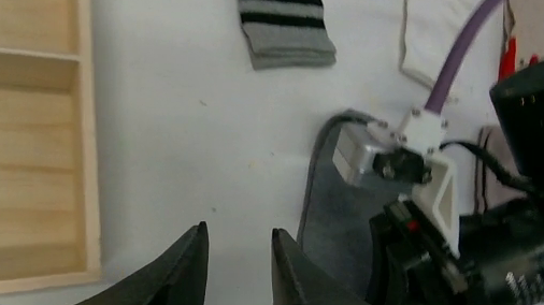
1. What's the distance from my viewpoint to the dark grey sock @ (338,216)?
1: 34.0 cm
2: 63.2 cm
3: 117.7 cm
1
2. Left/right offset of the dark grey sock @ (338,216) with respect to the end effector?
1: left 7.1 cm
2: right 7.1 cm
2
